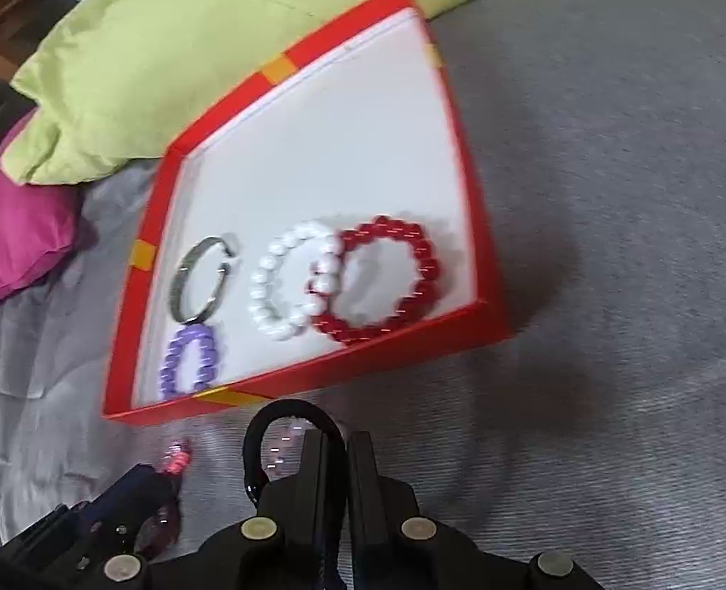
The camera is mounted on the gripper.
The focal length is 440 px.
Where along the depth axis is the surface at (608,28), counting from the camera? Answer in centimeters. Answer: Approximately 18.2 cm.
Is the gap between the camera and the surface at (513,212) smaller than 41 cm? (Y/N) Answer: Y.
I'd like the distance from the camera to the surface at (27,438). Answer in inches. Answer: That's 17.3 in.
